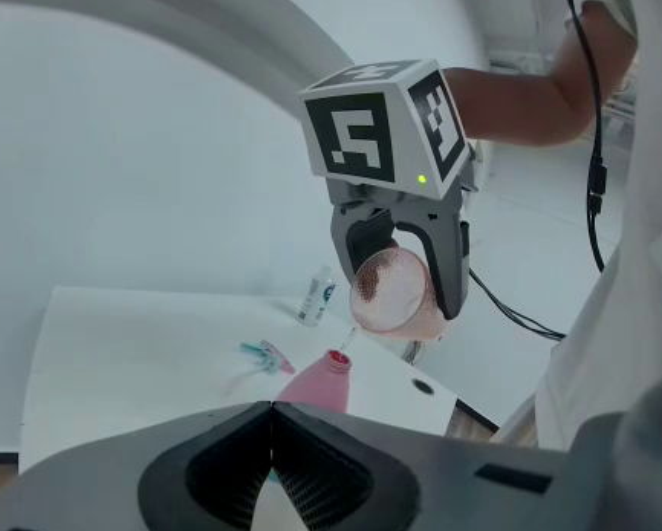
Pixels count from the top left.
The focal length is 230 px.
In this image, the depth of the small white bottle at (315, 299) is roughly 635 mm.
Of the container at (318, 381) and the point at (190, 305), the one nearer the lens is the container at (318, 381).
Looking through the camera, the point at (112, 242) is about 369 mm away.
Looking through the camera, the point at (436, 397) is about 534 mm away.
